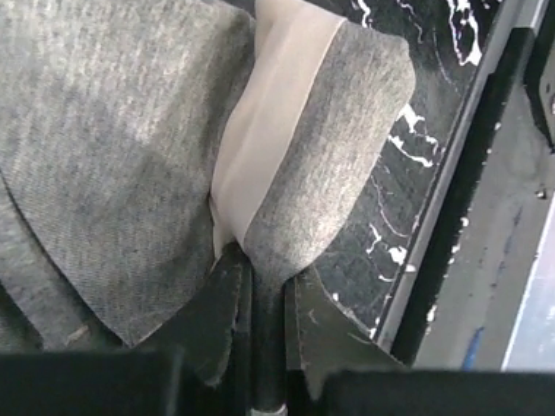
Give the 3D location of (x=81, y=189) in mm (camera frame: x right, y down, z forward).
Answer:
(-39, -4, 112)

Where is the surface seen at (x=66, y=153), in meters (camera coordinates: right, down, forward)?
(-0.040, -0.010, 0.108)

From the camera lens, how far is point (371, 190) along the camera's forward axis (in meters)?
0.210

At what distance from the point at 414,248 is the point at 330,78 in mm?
178

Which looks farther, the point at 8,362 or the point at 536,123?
the point at 536,123

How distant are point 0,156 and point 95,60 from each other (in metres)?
0.026

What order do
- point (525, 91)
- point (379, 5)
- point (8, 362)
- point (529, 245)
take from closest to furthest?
point (8, 362) < point (379, 5) < point (525, 91) < point (529, 245)

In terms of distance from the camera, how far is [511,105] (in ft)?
1.001

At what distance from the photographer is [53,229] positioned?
109 mm

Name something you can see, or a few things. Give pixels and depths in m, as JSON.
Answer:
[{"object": "underwear", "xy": [29, 113], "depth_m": 0.101}]

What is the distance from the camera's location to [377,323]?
229 millimetres

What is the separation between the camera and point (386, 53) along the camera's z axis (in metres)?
0.119

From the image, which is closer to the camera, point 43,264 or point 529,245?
point 43,264

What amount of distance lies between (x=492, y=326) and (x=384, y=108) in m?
0.244

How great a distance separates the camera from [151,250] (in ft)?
0.426

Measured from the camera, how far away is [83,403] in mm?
34

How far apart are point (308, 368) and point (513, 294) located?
0.309m

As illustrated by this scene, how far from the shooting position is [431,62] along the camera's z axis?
0.756 feet
